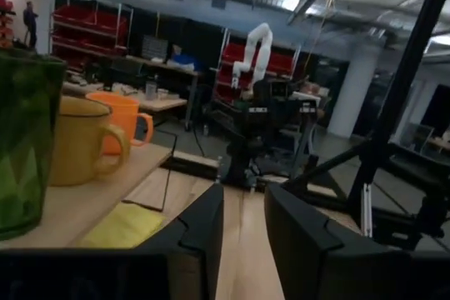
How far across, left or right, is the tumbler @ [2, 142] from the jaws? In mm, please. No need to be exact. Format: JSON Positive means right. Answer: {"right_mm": -181}
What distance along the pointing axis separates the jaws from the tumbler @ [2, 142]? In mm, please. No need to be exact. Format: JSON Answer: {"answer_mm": 98}
